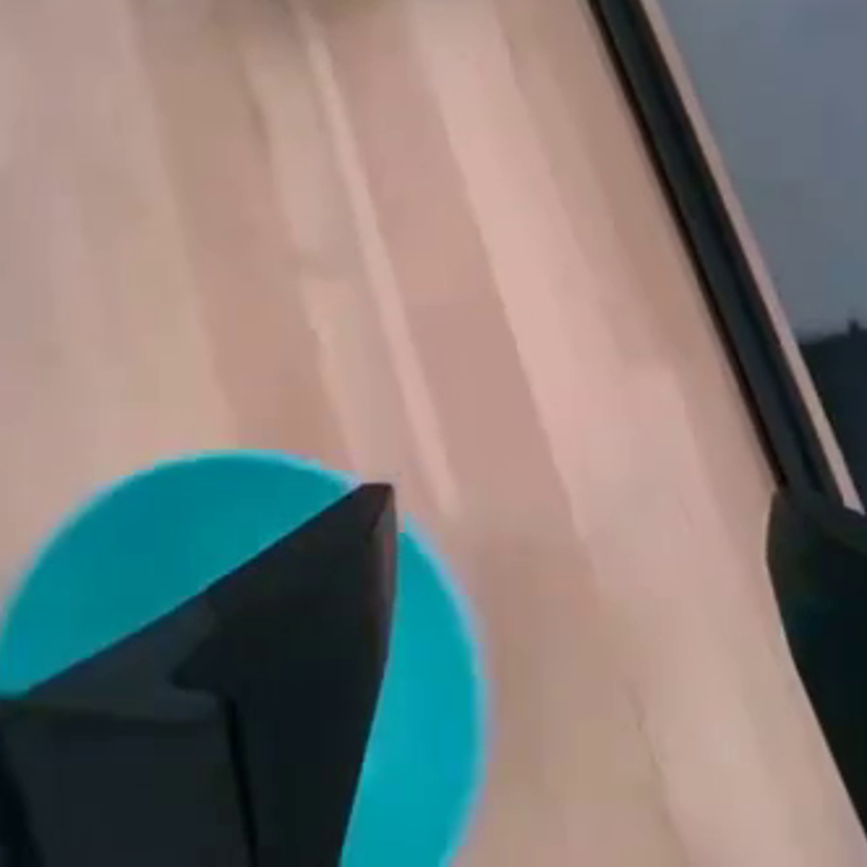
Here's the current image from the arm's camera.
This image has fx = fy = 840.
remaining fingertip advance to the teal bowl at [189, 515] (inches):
6.0
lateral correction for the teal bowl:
left
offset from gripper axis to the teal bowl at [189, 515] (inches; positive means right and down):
(-4.3, 3.2)
